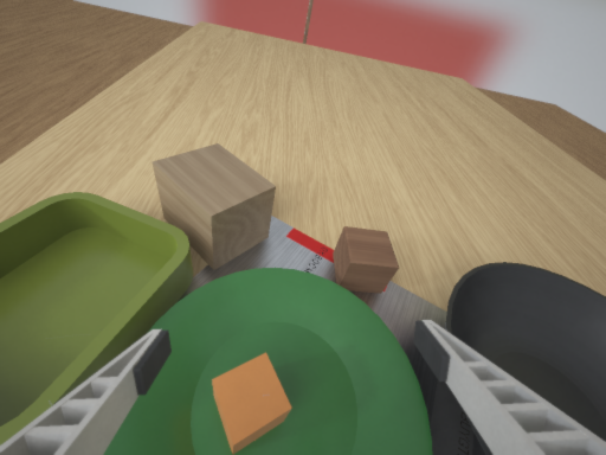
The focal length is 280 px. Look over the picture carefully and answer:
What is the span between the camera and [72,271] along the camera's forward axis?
0.187m

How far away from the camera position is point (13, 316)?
161mm

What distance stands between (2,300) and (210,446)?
0.500 feet

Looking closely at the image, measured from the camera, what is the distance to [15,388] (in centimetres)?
13.8

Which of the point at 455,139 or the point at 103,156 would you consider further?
the point at 455,139

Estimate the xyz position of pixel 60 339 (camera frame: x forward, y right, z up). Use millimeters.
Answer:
(157, -138, -64)

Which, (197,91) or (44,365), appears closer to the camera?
(44,365)

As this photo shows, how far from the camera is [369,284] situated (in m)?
0.216

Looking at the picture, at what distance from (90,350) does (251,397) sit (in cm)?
8.0

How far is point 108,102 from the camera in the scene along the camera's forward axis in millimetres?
367

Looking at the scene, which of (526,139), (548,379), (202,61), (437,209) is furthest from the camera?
(526,139)

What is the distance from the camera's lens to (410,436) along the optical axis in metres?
0.145

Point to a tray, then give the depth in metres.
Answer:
(78,294), 0.177 metres

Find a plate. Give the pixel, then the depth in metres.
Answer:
[310, 358], 0.175 metres

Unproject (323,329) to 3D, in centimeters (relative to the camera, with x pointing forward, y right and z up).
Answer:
(18.8, 1.4, -7.0)

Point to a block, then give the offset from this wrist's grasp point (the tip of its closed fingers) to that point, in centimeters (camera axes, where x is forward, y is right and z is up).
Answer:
[250, 402], offset (3.6, -2.2, -4.5)

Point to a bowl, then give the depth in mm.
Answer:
(536, 335), 215 mm

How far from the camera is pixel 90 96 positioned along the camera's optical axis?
5.818ft

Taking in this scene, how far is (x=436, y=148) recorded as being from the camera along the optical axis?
1.529 feet

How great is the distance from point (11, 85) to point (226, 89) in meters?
2.138

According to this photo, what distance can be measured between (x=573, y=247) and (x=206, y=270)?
41.9cm
